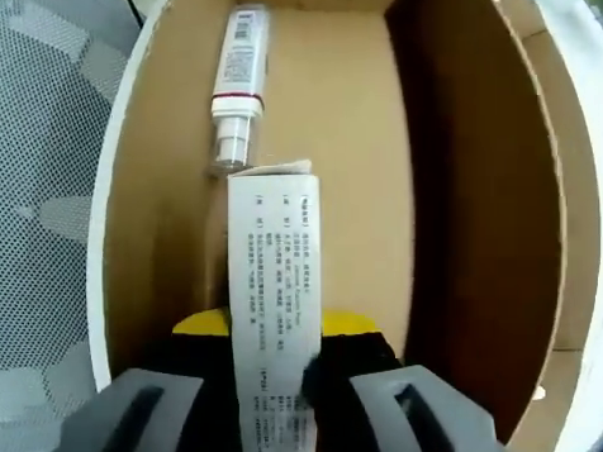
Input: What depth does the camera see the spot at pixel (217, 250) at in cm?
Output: 14.6
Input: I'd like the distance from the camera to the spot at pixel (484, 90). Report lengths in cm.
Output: 9.9
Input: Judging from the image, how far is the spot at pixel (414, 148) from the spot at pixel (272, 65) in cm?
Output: 10.8
